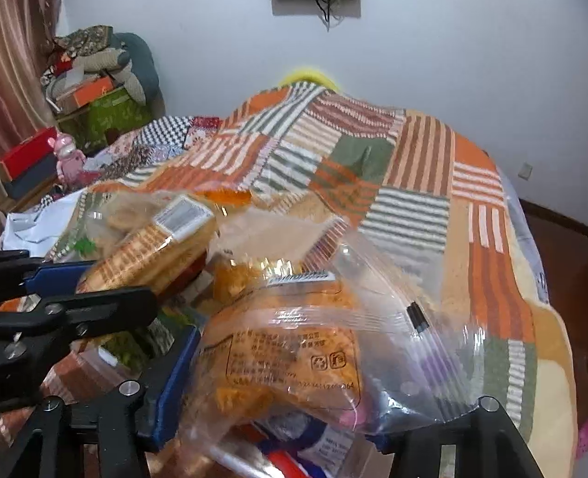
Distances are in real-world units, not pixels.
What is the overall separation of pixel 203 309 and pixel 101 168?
950 mm

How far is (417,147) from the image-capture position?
505 mm

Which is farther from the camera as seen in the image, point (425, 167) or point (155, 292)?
point (425, 167)

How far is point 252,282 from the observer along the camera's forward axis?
160mm

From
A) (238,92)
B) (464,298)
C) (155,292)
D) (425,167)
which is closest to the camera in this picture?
(155,292)

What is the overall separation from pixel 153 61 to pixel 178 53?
0.184 meters

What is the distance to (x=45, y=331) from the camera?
6.2 cm

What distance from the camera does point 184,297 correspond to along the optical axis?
0.168 meters

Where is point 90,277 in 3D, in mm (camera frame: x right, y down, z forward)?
(-94, 16, 108)

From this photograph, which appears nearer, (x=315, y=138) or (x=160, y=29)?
(x=315, y=138)

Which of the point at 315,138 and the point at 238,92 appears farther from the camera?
the point at 238,92

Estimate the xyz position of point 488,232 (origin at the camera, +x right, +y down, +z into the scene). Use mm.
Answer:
(285, -16, 348)

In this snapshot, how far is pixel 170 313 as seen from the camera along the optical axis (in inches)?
6.00

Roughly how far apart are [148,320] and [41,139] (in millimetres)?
1152

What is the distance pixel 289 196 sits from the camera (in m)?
0.393

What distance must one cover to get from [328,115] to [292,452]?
560 mm

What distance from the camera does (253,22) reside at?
1.105m

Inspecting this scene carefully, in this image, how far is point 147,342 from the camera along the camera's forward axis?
0.130 m

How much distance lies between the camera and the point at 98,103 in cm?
110.9

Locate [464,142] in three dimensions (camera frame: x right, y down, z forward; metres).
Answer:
(0.359, -0.207, 0.499)

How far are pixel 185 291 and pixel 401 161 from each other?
1.503 feet

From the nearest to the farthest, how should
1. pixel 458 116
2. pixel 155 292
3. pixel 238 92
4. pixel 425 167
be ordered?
pixel 155 292, pixel 425 167, pixel 458 116, pixel 238 92

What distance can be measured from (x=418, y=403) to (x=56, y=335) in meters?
0.110
